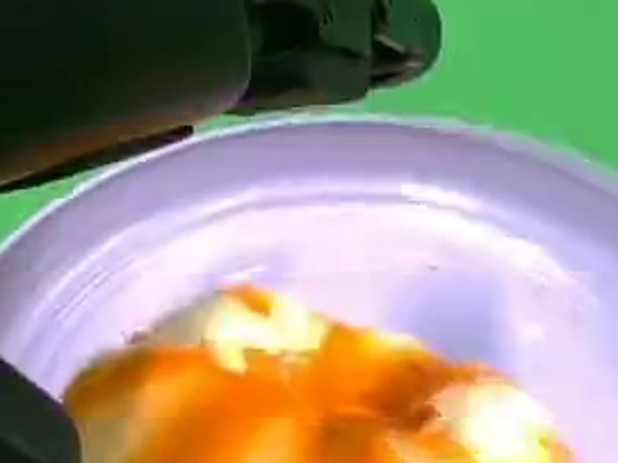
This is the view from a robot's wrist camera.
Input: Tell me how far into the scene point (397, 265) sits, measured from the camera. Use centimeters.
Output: 25.5 cm
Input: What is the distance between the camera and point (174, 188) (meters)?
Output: 0.266 m
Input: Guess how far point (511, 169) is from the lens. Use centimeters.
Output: 26.6 cm
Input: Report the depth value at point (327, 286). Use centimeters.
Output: 24.9 cm
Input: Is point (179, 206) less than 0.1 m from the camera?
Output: no
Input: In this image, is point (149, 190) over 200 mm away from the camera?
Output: yes
